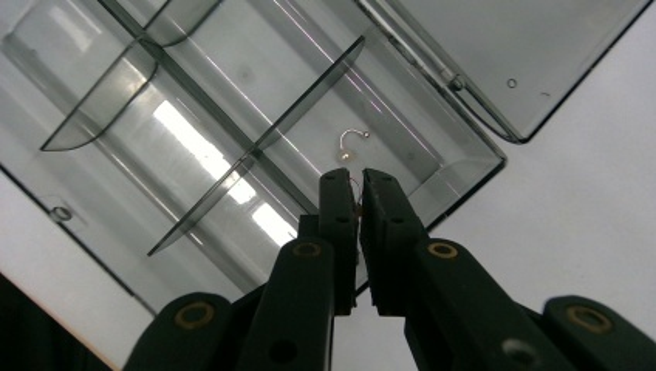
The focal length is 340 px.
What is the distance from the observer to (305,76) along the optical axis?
0.14 meters

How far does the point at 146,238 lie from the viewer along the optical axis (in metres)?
0.15

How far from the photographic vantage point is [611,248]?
145mm

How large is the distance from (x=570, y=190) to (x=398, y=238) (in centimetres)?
11.3

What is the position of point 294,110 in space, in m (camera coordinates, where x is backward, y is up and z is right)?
(-0.134, 0.030, -0.013)

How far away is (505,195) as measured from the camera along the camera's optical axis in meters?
0.14

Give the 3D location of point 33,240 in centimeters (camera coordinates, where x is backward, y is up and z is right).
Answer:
(-16.1, -2.6, -14.1)

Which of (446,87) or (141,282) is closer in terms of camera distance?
(446,87)

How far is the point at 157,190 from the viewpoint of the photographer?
0.498ft

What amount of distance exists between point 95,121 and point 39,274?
8.5cm

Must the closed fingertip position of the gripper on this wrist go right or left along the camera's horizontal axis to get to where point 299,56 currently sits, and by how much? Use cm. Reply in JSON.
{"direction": "left", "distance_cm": 2.0}

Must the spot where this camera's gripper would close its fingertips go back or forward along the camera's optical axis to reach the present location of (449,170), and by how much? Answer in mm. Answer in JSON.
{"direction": "forward", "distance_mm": 29}

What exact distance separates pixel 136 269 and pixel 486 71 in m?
0.18

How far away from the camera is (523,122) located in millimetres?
140

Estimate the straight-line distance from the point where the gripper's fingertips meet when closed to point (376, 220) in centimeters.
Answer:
3.3

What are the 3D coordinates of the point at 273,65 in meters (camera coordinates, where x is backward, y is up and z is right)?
(-0.141, 0.051, -0.023)

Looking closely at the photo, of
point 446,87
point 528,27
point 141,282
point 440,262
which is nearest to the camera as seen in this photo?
point 440,262

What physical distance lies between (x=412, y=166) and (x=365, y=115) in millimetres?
30

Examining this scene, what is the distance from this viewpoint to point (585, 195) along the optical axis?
0.14 meters

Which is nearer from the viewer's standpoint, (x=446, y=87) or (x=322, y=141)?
(x=446, y=87)

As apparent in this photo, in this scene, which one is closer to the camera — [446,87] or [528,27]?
[446,87]

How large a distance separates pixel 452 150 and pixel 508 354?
4.25 inches

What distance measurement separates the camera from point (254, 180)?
14.9cm

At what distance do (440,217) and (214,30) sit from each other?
0.12m

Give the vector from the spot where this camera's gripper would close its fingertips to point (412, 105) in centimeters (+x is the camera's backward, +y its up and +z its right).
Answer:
(-2.8, 4.2, 2.7)

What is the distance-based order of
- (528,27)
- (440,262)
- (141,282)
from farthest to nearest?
(141,282) > (528,27) > (440,262)

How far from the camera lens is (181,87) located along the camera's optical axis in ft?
0.47
